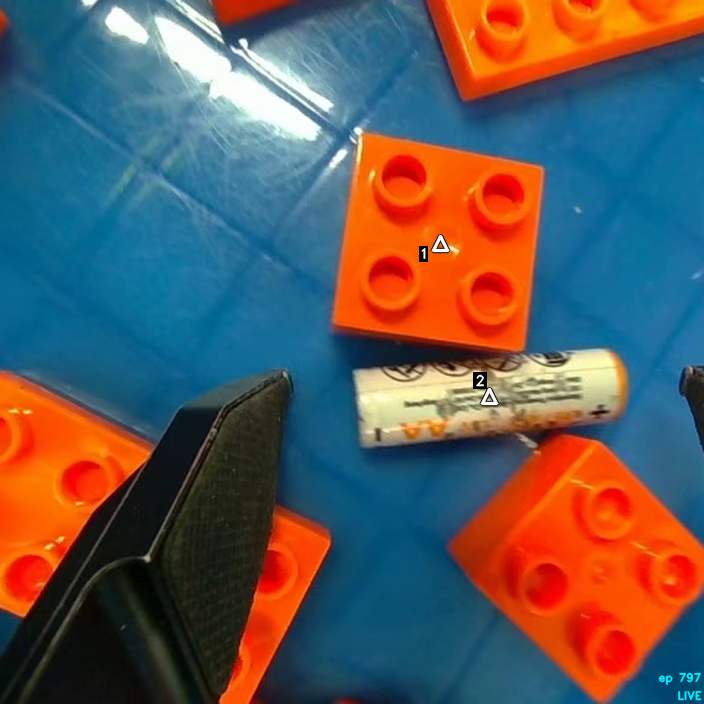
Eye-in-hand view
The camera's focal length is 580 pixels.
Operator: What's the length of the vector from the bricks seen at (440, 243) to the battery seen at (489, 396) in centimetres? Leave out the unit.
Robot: 2.8
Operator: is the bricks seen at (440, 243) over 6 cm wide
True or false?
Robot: false
